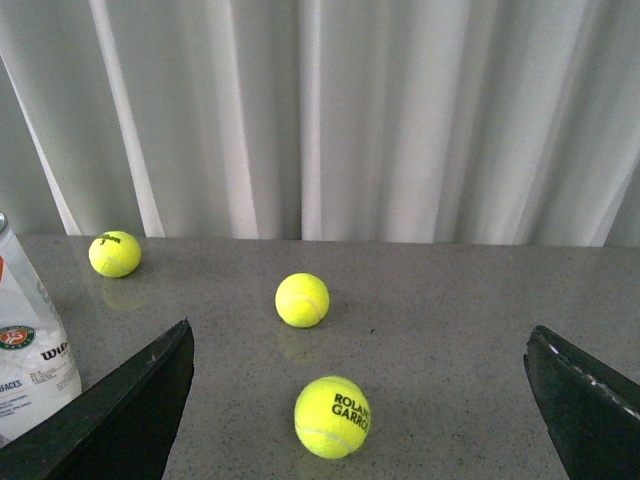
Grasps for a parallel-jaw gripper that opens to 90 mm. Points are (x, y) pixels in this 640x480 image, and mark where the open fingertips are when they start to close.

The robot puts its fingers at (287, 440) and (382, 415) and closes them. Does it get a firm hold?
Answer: Yes

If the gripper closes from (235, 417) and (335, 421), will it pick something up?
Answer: No

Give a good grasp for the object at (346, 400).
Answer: [[283, 415], [382, 422]]

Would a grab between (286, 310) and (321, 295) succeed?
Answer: No

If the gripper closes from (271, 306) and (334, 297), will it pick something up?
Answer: Yes

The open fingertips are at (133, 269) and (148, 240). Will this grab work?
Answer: No

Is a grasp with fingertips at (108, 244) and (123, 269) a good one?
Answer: Yes

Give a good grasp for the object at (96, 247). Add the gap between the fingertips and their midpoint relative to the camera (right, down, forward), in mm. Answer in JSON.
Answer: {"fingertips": [[87, 254], [145, 248]], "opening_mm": 82, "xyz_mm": [-306, 10, 596]}

